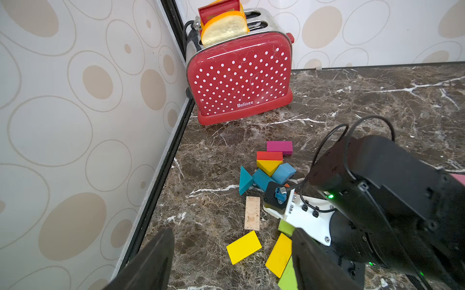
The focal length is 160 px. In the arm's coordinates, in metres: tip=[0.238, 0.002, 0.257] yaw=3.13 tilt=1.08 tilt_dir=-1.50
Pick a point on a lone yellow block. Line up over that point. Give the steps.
Lone yellow block: pixel (243, 247)
Going straight down, the gripper lands at: (252, 255)
Gap right in the image ≈ -0.016 m
Gap up in the image ≈ 0.012 m
Image right, in the arm's axes = (cos(yaw), sin(yaw)) = (cos(3.13), sin(3.13)) = (-1.000, 0.012)
Image up, in the arm's axes = (-sin(yaw), cos(yaw)) = (-0.012, -1.000)
Move = gap right × image right + gap up × image up = -0.016 × (-1.000, 0.012) + 0.012 × (-0.012, -1.000) = (0.016, -0.012) m
Target = tip + move = (0.238, 0.002) + (0.016, -0.012) = (0.254, -0.010) m
Distance to move = √(0.016² + (-0.012)²) = 0.02000 m
Lined up already (within 0.02 m)? 0.02000 ≥ 0.02, so no
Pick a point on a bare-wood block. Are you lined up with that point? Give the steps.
Bare-wood block: pixel (252, 213)
Going straight down, the gripper lands at: (252, 255)
Gap right in the image ≈ 0.005 m
Gap up in the image ≈ 0.067 m
Image right, in the arm's axes = (cos(yaw), sin(yaw)) = (cos(3.13), sin(3.13)) = (-1.000, 0.012)
Image up, in the arm's axes = (-sin(yaw), cos(yaw)) = (-0.012, -1.000)
Move = gap right × image right + gap up × image up = 0.005 × (-1.000, 0.012) + 0.067 × (-0.012, -1.000) = (-0.006, -0.067) m
Target = tip + move = (0.238, 0.002) + (-0.006, -0.067) = (0.232, -0.065) m
Distance to move = √((-0.006)² + (-0.067)²) = 0.067 m
Lined up (within 0.02 m)? 0.067 ≥ 0.02, so no
